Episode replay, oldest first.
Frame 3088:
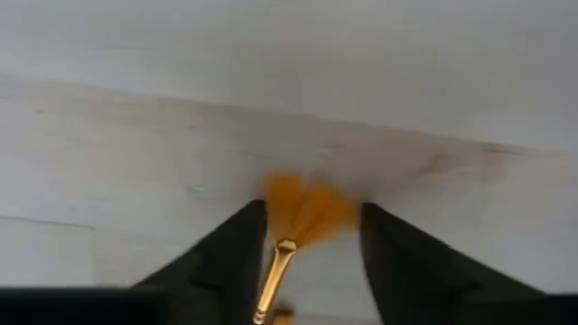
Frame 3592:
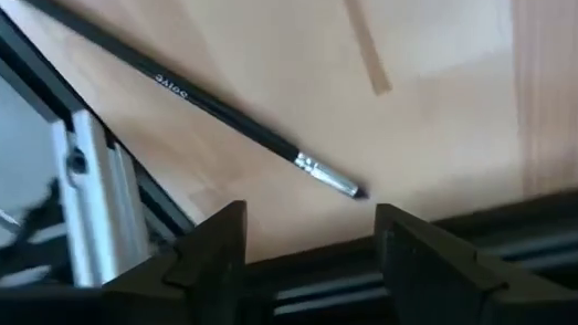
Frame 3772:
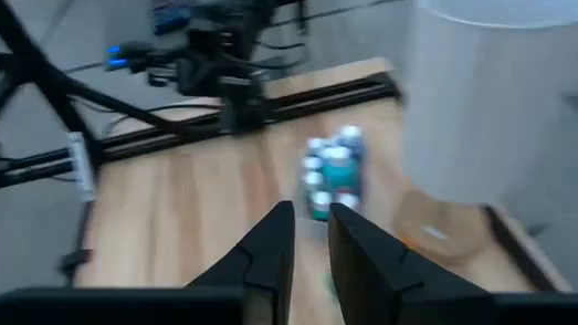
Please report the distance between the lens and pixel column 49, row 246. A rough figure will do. about 77 cm
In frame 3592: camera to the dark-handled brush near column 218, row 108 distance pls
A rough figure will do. about 13 cm
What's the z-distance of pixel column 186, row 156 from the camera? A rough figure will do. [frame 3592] about 15 cm
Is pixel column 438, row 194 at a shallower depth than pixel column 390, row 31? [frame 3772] yep
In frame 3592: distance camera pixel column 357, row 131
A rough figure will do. about 14 cm
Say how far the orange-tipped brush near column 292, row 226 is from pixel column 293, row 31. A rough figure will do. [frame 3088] about 6 cm
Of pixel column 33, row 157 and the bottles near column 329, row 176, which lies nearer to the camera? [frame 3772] the bottles near column 329, row 176
